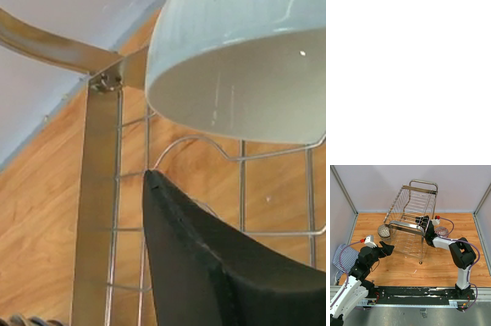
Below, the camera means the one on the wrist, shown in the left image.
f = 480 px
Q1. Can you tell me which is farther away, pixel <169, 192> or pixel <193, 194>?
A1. That would be pixel <193, 194>.

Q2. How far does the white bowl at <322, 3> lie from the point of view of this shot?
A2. About 0.116 meters from the camera.

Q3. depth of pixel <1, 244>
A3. 0.664 meters or so.

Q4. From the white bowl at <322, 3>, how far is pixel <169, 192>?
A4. The distance is about 0.059 meters.

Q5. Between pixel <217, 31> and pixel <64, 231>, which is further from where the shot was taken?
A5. Pixel <64, 231> is further.

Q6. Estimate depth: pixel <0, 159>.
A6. 0.728 meters.

